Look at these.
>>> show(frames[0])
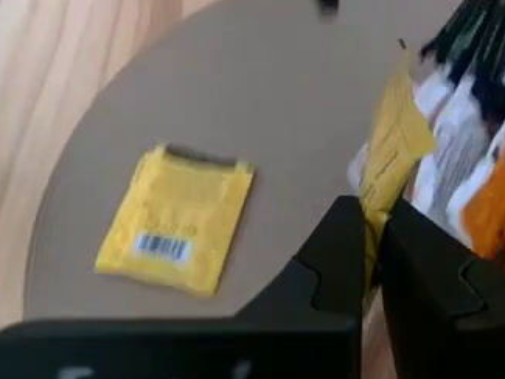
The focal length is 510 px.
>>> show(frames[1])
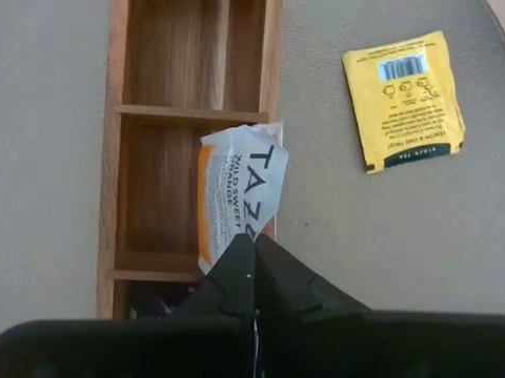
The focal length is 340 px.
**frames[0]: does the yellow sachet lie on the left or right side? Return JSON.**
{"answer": "left"}

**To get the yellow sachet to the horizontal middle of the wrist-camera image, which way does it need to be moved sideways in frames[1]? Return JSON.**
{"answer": "left"}

